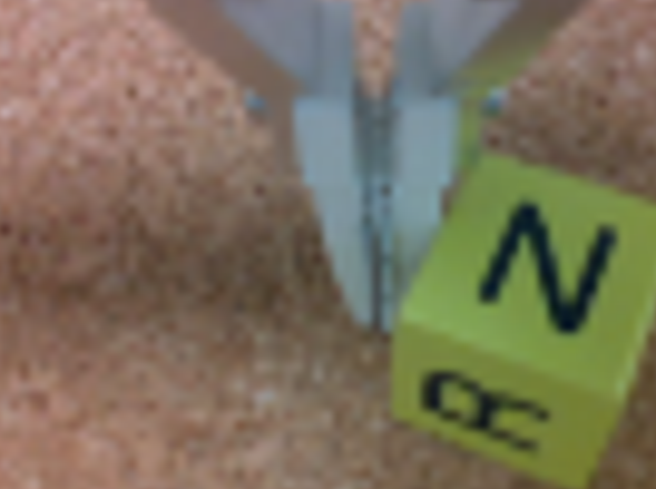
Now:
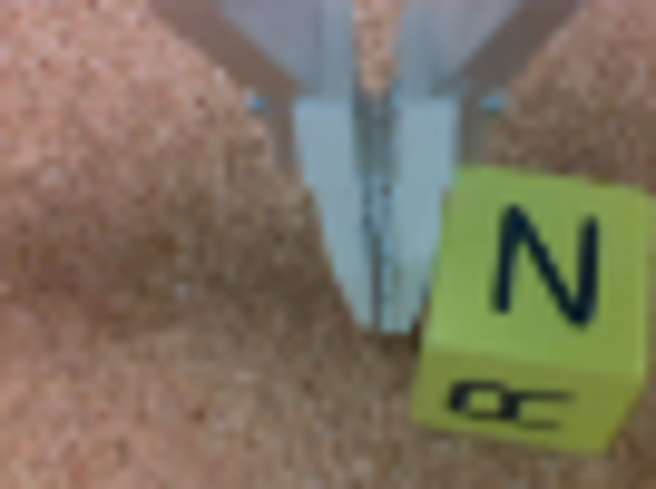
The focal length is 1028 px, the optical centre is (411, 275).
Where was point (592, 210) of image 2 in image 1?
moved
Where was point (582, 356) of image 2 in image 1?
moved
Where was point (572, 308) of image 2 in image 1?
moved
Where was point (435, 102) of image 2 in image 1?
moved
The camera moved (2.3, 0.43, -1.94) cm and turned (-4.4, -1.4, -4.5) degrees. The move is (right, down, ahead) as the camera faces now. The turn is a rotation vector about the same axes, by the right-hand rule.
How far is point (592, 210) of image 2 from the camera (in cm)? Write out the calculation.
In image 1: it moved, so can't triangulate
Estimated depth ≈ 16.2 cm
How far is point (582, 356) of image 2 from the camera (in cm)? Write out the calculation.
In image 1: it moved, so can't triangulate
Estimated depth ≈ 15.3 cm
